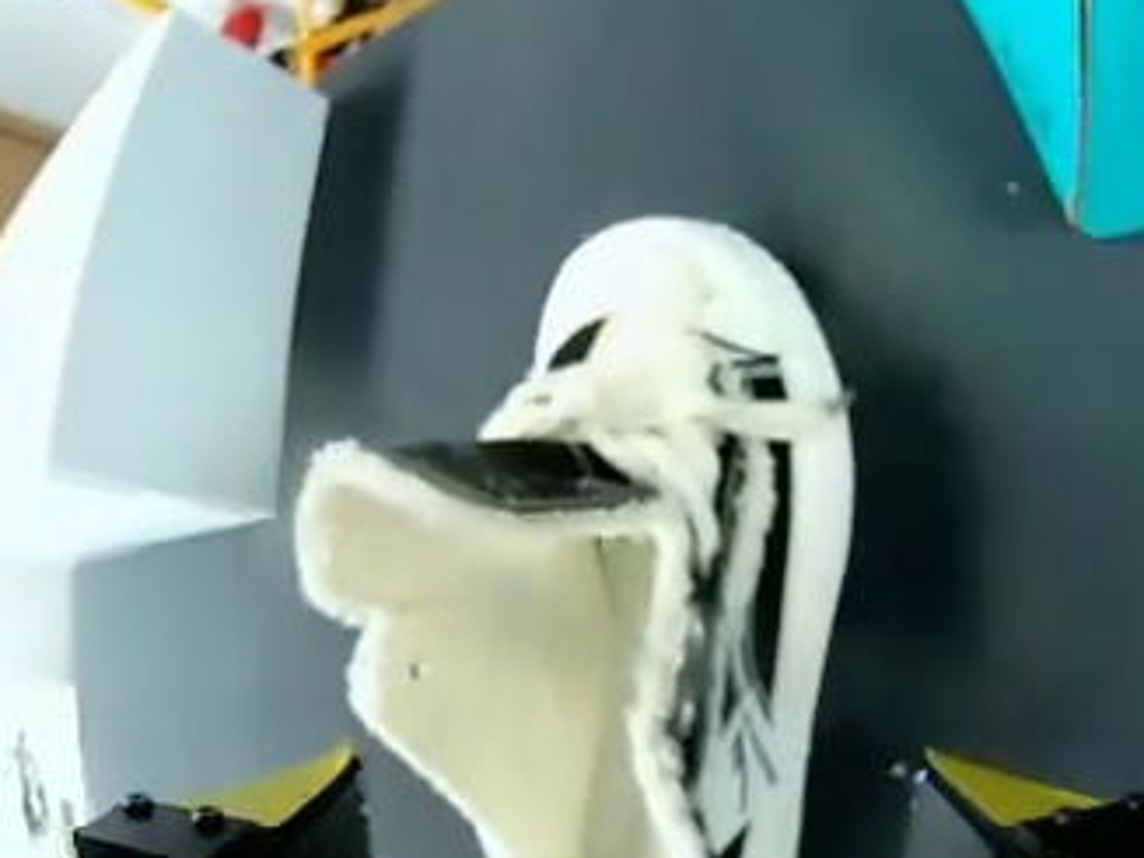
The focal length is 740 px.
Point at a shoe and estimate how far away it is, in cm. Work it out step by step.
Location: (585, 590)
Opposite edges: (427, 780), (853, 467)
Span in pixels = √((853 - 427)² + (780 - 467)²) = 529 px
Physical span ≈ 15.4 cm
Depth = focal length · physical span / span in pixels = 740 · 15.4 / 529 = 21.5 cm
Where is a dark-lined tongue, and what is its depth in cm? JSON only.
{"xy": [523, 474], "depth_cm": 15.1}
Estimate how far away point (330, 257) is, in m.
0.386
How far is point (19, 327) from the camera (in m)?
0.496
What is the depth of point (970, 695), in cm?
20.4
